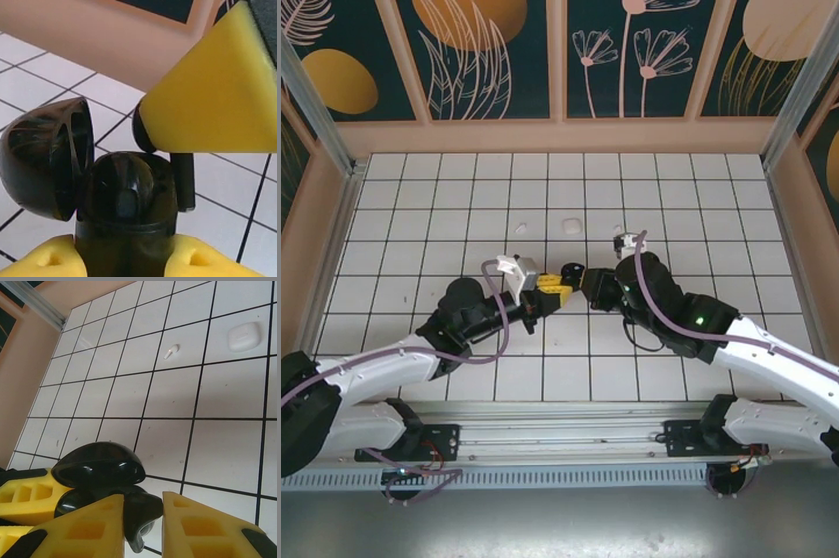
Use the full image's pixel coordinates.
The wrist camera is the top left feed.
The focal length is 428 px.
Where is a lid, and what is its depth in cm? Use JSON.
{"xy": [47, 162], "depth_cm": 7.8}
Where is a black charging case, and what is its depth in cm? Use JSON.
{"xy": [126, 226], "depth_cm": 7.8}
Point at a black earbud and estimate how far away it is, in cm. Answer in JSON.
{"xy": [182, 178], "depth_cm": 11.3}
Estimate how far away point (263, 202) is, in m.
0.504
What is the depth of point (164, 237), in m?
0.081
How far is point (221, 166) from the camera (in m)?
0.549
